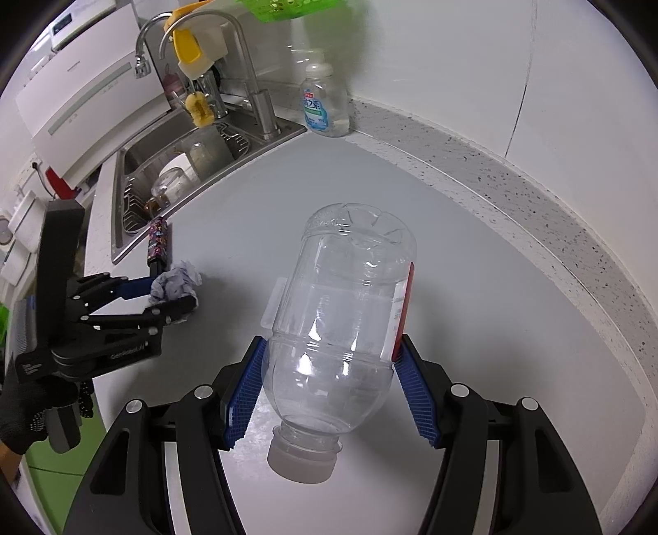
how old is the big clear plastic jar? Can't tell from the photo.
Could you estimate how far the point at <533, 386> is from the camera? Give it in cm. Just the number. 15.5
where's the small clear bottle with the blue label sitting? It's on the counter by the wall, to the right of the sink and faucet.
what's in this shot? A gripper is around a clear plastic jar lying on a light counter, with a second gripper holding a crumpled wad and a sink of dishes behind.
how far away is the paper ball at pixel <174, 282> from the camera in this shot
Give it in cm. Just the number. 20.3
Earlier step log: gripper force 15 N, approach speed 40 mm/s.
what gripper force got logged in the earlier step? 15 N
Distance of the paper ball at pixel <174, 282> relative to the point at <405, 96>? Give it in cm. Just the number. 34.7
